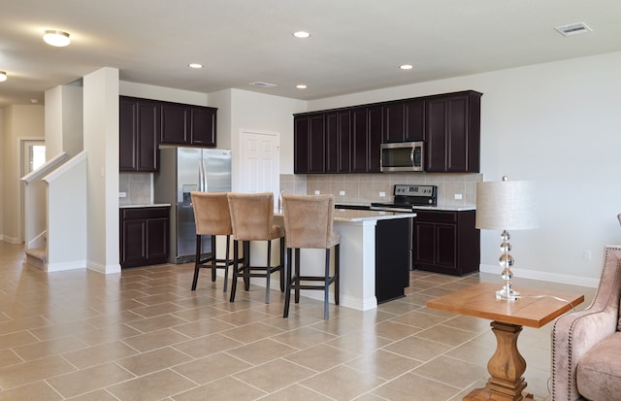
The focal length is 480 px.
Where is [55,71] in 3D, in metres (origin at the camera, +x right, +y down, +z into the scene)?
(-3.62, -1.83, 6.76)

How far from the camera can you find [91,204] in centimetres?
686

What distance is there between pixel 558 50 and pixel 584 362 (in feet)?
14.9

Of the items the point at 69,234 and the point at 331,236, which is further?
the point at 69,234

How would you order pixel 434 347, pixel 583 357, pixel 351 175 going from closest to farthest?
1. pixel 583 357
2. pixel 434 347
3. pixel 351 175

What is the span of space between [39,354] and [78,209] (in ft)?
12.8

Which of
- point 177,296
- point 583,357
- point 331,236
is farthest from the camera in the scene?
point 177,296

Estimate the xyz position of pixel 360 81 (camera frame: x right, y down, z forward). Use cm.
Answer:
(76, -182, 725)

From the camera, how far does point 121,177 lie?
7.30 meters

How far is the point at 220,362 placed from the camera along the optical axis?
10.6 ft

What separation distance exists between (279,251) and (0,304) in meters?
2.86

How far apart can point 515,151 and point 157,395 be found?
5.44 m

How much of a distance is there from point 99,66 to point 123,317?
12.3 ft

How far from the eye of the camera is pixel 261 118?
8.32 m

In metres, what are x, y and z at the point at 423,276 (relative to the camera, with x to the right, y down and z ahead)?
(1.49, 1.00, 6.29)

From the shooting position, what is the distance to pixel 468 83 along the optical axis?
6.80 meters

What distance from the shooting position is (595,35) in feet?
16.1

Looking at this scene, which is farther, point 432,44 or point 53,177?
point 53,177

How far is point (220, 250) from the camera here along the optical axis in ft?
19.9

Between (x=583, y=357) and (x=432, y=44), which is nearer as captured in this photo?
(x=583, y=357)

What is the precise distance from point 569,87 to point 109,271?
21.0 feet

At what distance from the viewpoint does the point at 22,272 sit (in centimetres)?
651

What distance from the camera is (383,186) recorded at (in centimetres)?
789
